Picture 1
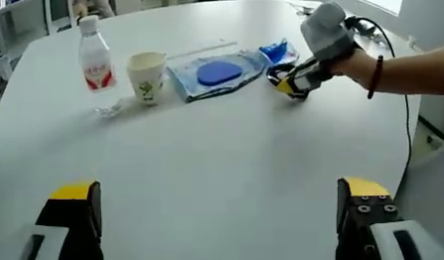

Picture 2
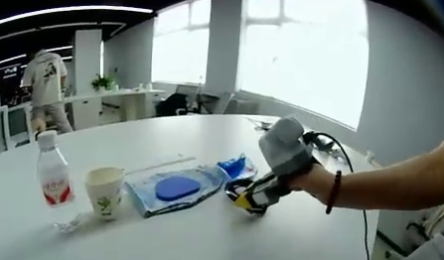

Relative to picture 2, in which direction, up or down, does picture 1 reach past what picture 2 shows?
down

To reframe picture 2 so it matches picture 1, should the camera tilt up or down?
down

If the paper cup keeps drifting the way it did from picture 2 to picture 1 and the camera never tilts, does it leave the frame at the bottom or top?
top

